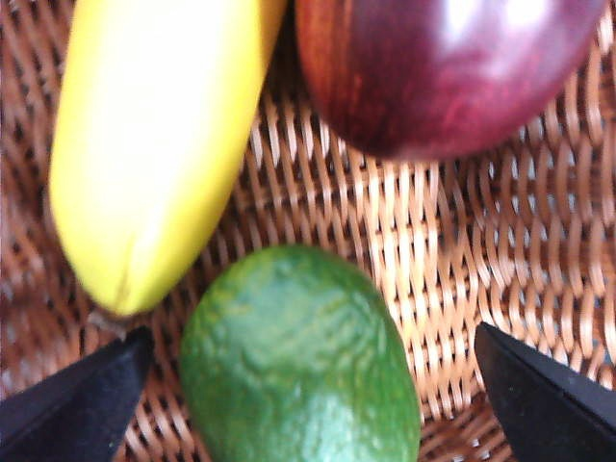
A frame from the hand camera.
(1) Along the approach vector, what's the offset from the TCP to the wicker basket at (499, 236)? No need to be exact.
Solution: 3 centimetres
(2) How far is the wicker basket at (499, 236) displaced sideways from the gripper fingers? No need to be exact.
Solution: right by 6 centimetres
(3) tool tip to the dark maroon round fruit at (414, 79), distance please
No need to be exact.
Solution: 7 centimetres
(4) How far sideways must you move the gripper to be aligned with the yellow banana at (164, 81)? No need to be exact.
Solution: left by 3 centimetres
